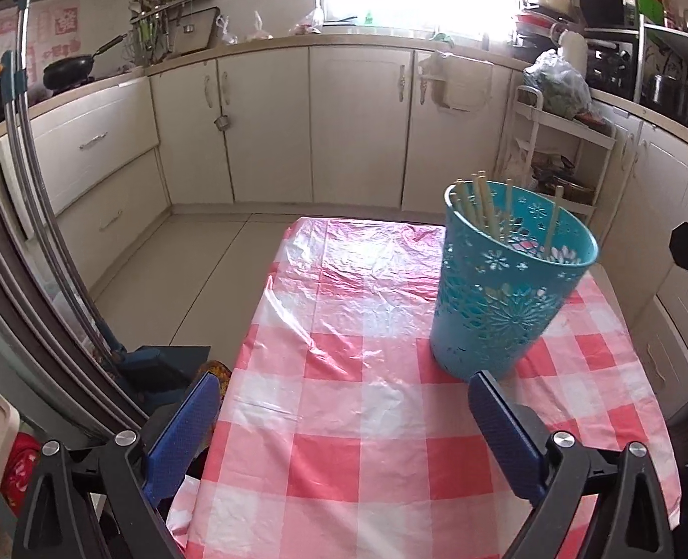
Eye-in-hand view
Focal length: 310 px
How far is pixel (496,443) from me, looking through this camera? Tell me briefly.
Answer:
Maybe 0.081 m.
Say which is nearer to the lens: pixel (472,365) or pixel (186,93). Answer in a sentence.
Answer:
The nearer one is pixel (472,365).
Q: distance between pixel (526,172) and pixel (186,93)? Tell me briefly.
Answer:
~1.317 m
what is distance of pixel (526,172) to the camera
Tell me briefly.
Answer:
About 0.843 m.
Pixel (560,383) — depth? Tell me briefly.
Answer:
Estimated at 0.259 m.
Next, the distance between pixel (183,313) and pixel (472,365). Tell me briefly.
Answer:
About 0.923 m, straight-line.
